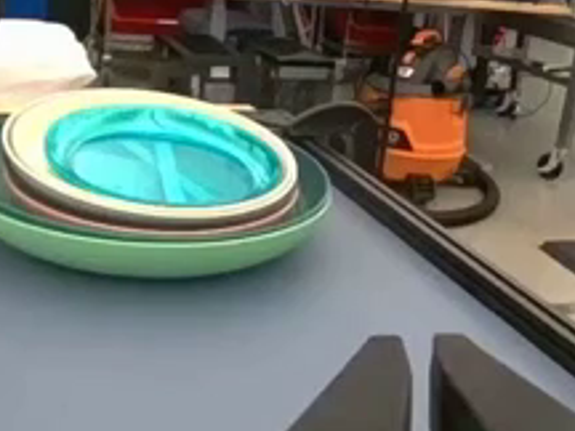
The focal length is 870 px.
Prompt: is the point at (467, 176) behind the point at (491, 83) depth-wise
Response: no

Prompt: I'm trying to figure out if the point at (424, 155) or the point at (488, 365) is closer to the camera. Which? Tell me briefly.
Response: the point at (488, 365)

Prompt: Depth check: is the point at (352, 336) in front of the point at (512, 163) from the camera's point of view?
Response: yes

